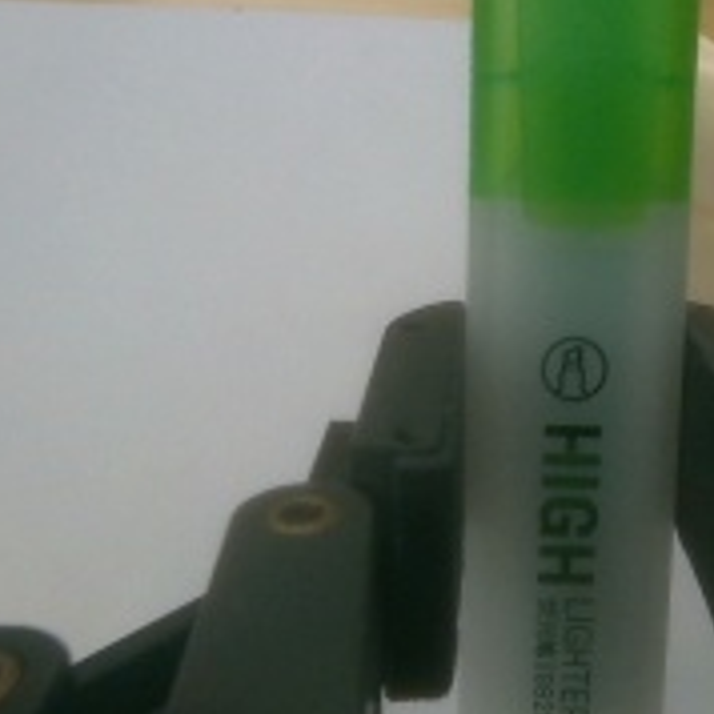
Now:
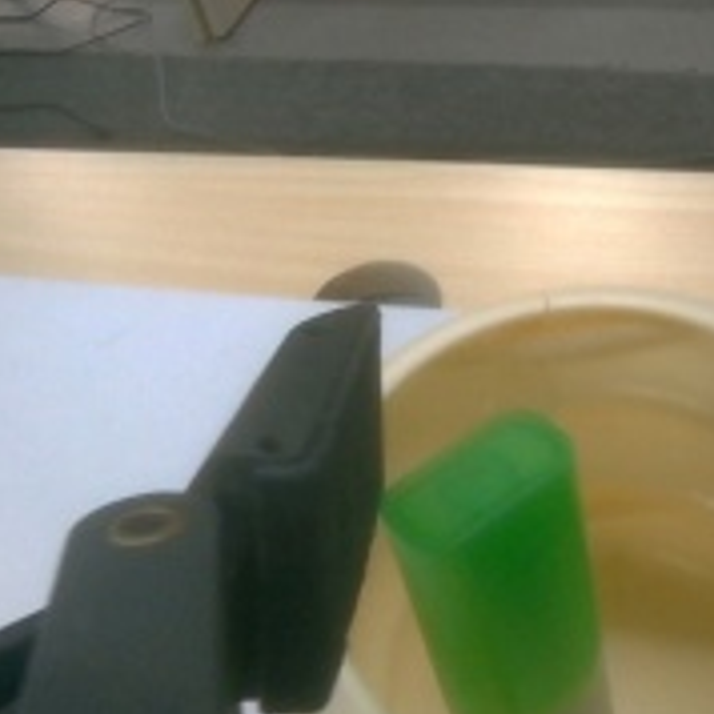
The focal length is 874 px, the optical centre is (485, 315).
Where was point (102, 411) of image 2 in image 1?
[369, 98]
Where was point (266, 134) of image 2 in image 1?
hidden
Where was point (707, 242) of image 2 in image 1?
out of view
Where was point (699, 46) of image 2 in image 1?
out of view
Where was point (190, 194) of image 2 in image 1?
out of view
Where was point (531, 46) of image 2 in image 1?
out of view
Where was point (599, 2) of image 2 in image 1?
out of view
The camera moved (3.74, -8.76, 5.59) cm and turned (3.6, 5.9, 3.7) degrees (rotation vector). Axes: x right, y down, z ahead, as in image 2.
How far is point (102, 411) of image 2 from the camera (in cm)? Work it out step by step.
In image 1: (369, 98)
Lens distortion: small
Without the rotation = (369, 98) rotated by (-3.6, -5.9, -3.7) degrees = (266, 163)
Parallax in y = 163 - 411 = -248 px
Pixels from centre = 163 - 315 = -152 px
Depth = (focal length * move down - pixels from centre * move ahead) / parallax = (874 * (-8.76) - (-152) * 5.59) / (-248) = (-7656.24 - (-849.68)) / (-248) = -6806.56 / (-248) = 27.4 cm
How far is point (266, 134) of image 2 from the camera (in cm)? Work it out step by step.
In image 1: hidden, so can't triangulate
Estimated depth ~ 144.3 cm
